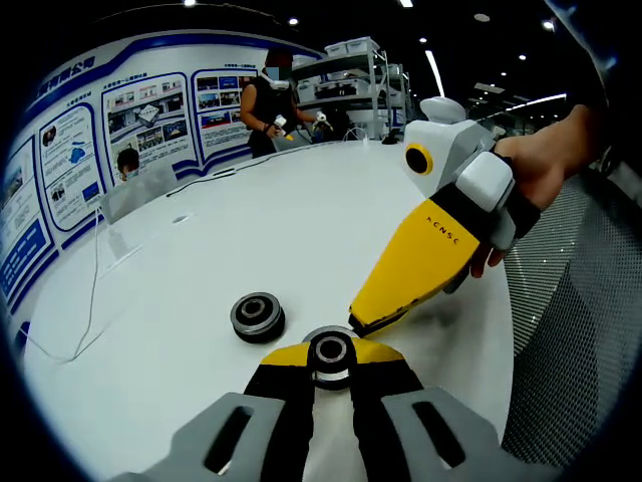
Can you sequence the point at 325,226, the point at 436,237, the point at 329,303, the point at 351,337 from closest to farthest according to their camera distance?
1. the point at 436,237
2. the point at 351,337
3. the point at 329,303
4. the point at 325,226

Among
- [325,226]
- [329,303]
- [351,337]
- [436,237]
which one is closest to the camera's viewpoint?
[436,237]

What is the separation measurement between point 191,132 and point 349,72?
298.2 cm

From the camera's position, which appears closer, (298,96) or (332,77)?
(298,96)

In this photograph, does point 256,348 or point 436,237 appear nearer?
point 436,237

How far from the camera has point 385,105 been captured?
2.415 metres

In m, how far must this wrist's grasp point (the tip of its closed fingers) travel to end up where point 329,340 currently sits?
0.010

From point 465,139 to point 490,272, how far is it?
5.86 inches

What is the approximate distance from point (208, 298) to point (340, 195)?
0.309 meters

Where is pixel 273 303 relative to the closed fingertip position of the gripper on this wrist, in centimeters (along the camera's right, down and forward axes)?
(-4.6, -1.3, 4.4)

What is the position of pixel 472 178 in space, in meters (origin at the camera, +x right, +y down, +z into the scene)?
(0.068, -0.032, 0.079)

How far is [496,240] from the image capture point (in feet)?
0.290

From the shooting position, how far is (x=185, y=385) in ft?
0.357

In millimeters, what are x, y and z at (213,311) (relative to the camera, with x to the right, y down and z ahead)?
(-110, 63, 177)

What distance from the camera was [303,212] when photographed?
0.354 meters

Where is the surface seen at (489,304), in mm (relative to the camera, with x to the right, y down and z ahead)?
(148, 54, 148)

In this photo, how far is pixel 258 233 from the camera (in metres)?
0.305

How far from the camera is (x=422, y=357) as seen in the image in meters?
0.123

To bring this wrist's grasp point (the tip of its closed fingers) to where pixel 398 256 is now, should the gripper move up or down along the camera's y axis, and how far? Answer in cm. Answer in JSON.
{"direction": "up", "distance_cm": 5.3}

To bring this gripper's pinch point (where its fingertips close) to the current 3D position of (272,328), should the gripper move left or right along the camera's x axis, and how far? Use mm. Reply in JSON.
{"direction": "left", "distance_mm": 44}

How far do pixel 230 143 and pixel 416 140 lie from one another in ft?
8.328

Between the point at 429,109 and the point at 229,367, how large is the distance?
0.853ft

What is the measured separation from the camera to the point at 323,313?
6.70 inches

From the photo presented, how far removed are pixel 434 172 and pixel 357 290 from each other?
0.403 ft

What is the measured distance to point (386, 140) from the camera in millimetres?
1291

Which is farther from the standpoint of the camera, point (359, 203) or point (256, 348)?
point (359, 203)

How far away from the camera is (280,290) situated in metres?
0.198
